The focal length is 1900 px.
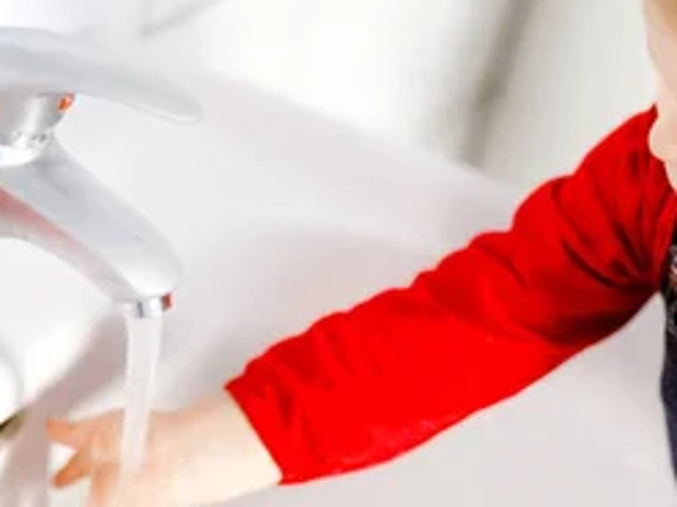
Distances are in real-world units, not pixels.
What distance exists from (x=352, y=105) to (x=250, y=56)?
0.17 metres

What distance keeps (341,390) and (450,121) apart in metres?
0.55

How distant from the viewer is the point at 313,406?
74 cm

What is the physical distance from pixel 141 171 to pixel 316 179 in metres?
0.08

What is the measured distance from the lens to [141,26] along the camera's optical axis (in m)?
0.85

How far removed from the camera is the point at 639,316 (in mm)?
839

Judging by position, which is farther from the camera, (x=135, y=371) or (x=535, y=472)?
(x=535, y=472)

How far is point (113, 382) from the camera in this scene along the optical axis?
74cm

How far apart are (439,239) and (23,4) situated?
0.20 metres

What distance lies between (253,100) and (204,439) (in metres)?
0.18

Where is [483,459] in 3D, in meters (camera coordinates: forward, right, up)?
(0.81, 0.06, -0.09)

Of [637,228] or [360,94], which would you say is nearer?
[637,228]

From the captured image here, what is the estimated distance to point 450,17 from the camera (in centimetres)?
118

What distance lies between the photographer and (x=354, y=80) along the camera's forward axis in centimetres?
111

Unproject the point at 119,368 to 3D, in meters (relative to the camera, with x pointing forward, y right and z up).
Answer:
(0.74, -0.08, -0.04)

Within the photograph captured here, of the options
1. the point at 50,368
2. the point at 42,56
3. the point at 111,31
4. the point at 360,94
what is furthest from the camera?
the point at 360,94

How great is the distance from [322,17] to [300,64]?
0.09 ft

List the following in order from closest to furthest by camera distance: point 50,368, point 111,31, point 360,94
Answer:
point 50,368 → point 111,31 → point 360,94

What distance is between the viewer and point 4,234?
63 cm

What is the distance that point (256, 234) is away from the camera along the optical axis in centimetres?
79

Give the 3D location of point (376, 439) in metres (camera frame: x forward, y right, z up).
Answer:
(0.76, 0.02, -0.07)

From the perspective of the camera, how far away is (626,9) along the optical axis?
1.22m

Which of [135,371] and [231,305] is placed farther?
[231,305]
